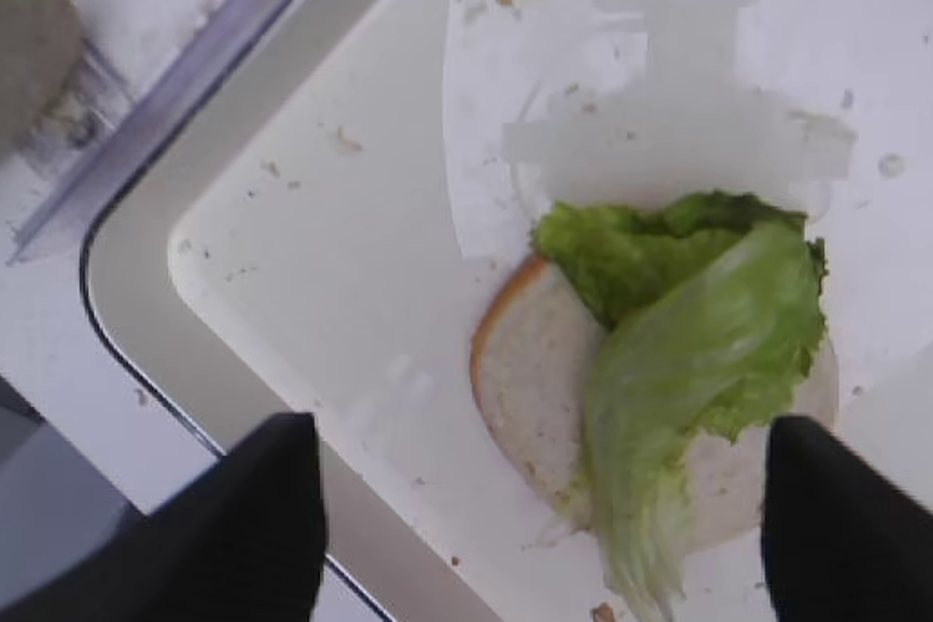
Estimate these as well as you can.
Operator: How much more forward travel do the fingers need to be level with the lettuce at (704, 342)?
A. 98 mm
B. 70 mm
Robot: B. 70 mm
Operator: Looking at the image, how far left or right of the fingertips is the lettuce at (704, 342)?
A. left: 35 mm
B. right: 35 mm
Robot: B. right: 35 mm
